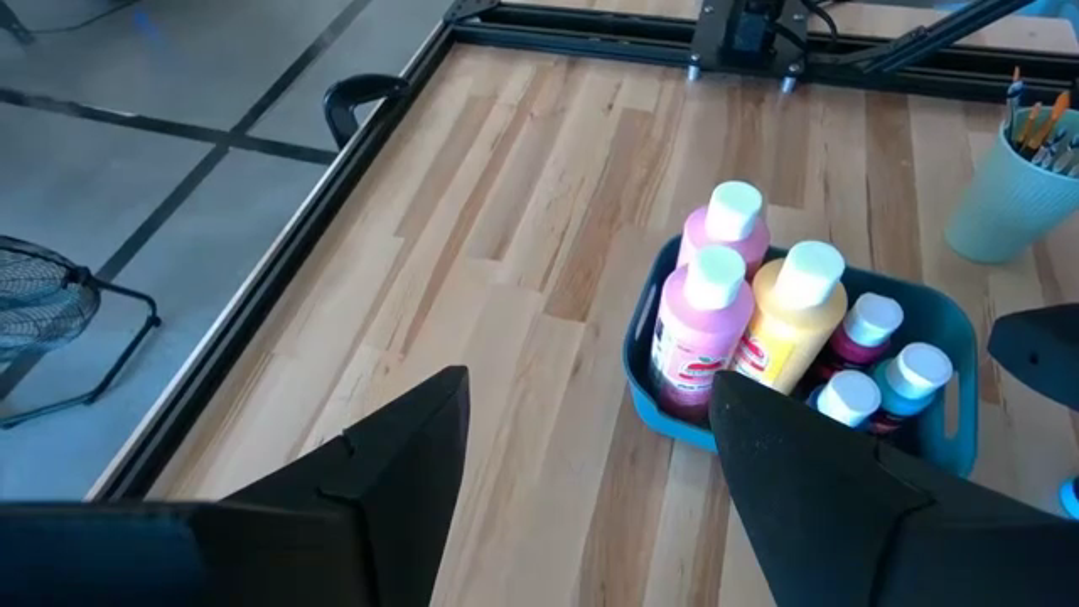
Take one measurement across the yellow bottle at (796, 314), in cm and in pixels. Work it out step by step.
True size ≈ 4.4 cm
Opposite edges: (754, 293), (832, 332)
Apparent size = √((832 - 754)² + (332 - 293)²) = 87 px
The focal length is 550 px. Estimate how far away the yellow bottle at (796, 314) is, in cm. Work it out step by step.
Distance = focal length × true size / apparent size = 550 × 4.4 / 87 = 27.8 cm
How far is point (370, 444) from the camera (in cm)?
7.2
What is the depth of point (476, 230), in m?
0.52
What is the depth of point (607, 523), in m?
0.37
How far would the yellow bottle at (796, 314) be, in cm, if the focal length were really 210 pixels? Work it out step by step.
Distance = focal length × true size / apparent size = 210 × 4.4 / 87 = 10.6 cm
